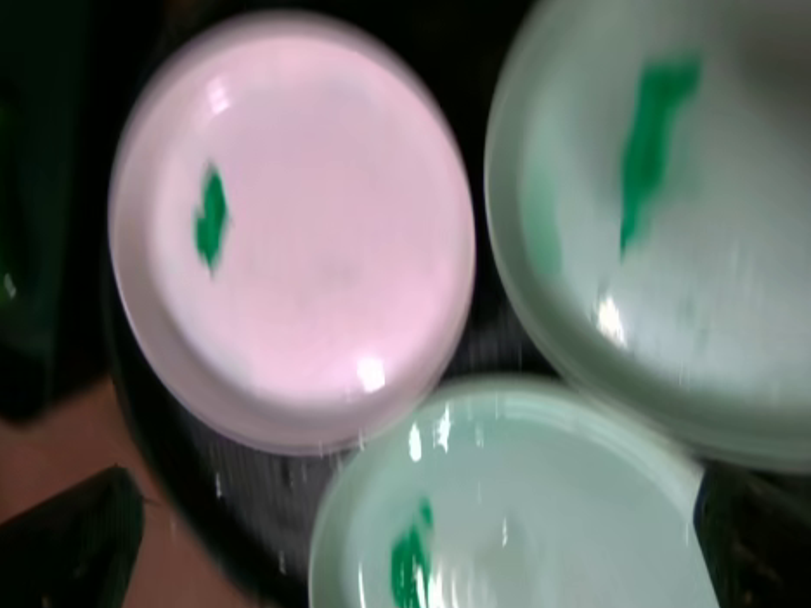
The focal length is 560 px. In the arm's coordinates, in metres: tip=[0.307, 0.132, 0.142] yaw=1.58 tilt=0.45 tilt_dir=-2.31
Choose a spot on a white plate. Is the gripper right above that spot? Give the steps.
White plate: at (291, 232)
Where the gripper would land: (528, 347)
Error right in the picture ≈ -0.111 m
Error up in the picture ≈ 0.046 m
Picture right, in the arm's axes = (cos(yaw), sin(yaw)) = (cos(1.58), sin(1.58)) = (-0.009, 1.000)
Picture up, in the arm's axes = (-sin(yaw), cos(yaw)) = (-1.000, -0.009)
Move = error right * picture right + error up * picture up = -0.111 * (-0.009, 1.000) + 0.046 * (-1.000, -0.009) = (-0.045, -0.111) m
New position = tip + move = (0.307, 0.132) + (-0.045, -0.111) = (0.262, 0.021) m
Length of the move = sqrt((-0.045)^2 + (-0.111)^2) = 0.120 m
Lined up (within 0.02 m)? 0.120 >= 0.02, so no
